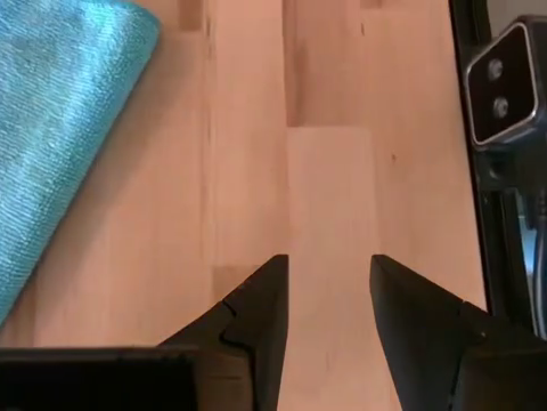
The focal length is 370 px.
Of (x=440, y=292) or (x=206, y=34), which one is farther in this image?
(x=206, y=34)

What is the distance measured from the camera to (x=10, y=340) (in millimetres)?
175

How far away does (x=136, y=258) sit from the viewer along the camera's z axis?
0.180 meters

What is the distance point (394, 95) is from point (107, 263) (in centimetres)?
16.5

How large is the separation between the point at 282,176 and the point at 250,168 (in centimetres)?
1.6

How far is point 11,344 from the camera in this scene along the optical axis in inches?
6.89

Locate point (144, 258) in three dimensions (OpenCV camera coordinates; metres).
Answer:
(-0.061, 0.025, 0.180)

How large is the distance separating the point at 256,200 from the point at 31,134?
0.111 meters

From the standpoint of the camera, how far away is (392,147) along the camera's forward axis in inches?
7.26

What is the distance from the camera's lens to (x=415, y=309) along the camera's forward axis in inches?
2.84

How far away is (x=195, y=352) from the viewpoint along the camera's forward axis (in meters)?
0.036

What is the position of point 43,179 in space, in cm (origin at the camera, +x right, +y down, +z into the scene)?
(-10.6, -1.2, 17.8)

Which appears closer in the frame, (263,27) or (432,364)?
(432,364)

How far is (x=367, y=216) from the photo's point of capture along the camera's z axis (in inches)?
7.04

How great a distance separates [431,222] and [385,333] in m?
0.103

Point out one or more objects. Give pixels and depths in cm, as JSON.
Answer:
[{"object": "towel", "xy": [14, 150], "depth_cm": 18.2}]

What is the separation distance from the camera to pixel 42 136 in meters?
0.181

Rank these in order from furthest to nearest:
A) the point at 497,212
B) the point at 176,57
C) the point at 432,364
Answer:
the point at 176,57 → the point at 497,212 → the point at 432,364
